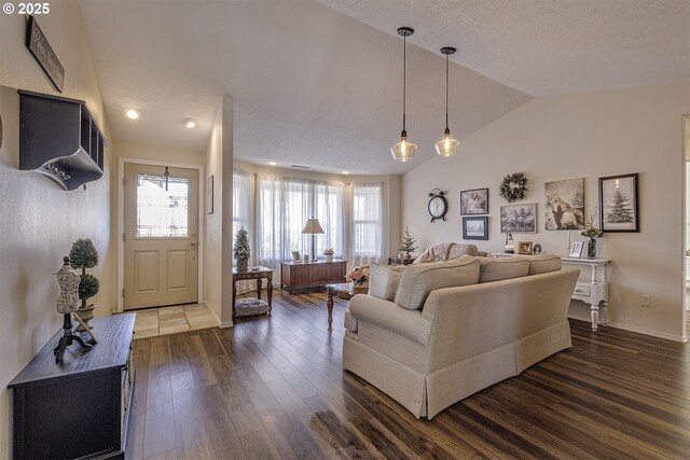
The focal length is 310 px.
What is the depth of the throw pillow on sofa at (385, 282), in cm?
242.3
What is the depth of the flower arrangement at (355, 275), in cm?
376.4
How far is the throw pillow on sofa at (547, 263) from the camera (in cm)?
287.3
